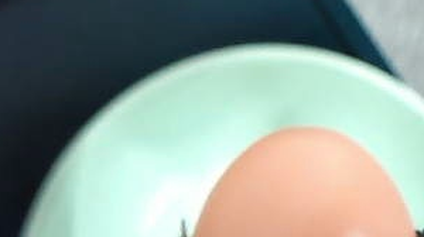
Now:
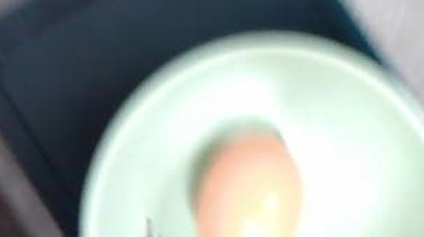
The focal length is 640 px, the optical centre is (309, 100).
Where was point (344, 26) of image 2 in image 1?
[354, 37]
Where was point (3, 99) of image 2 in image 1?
out of view
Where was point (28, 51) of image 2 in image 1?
out of view
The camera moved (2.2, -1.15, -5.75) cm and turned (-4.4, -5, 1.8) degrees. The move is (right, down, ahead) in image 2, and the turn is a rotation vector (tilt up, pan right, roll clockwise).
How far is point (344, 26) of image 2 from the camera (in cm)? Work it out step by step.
Match in image 1: (354, 37)
Lens distortion: small
With the camera's turn undone = (354, 37) rotated by (4.4, 5, -1.8) degrees = (409, -16)
Shift in x = 409 − 344 = 65 px
Pixels from centre = 409 − 309 = 100 px
Depth = (focal length × move right − pixels from centre × move ahead) / shift = (640 × 2.2 − 100 × (-5.75)) / 65 = (1408 − (-575)) / 65 = 1983 / 65 = 30.5 cm
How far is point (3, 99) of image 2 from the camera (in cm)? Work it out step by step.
Match in image 1: out of view, so can't triangulate
Depth by eye ≈ 29.0 cm
